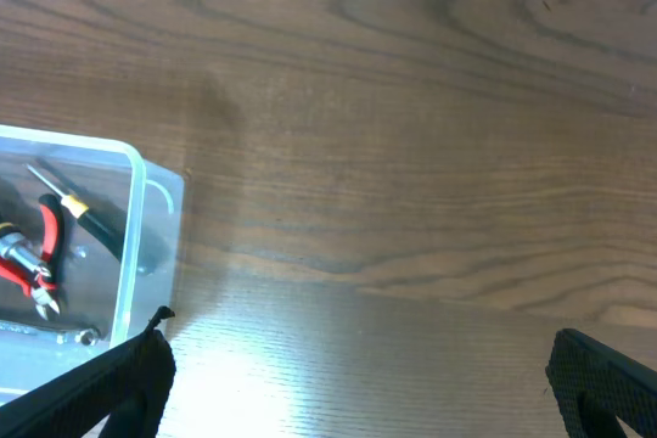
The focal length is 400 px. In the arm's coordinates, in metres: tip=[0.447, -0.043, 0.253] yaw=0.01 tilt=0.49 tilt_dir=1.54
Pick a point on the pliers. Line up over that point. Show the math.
Pliers: pixel (38, 286)
Going straight down, the gripper lands at: (353, 273)
Error right in the picture: about -0.273 m
Error up in the picture: about -0.011 m
Picture right, in the arm's axes = (cos(yaw), sin(yaw)) = (cos(0.01), sin(0.01)) = (1.000, 0.010)
Picture up, in the arm's axes = (-sin(yaw), cos(yaw)) = (-0.010, 1.000)
Move = error right * picture right + error up * picture up = -0.273 * (1.000, 0.010) + (-0.011) * (-0.010, 1.000) = (-0.273, -0.014) m
New position = tip + move = (0.447, -0.043) + (-0.273, -0.014) = (0.174, -0.057) m
Length of the move = sqrt((-0.273)^2 + (-0.014)^2) = 0.273 m
Already lined up (within 0.02 m)? 0.273 >= 0.02, so no
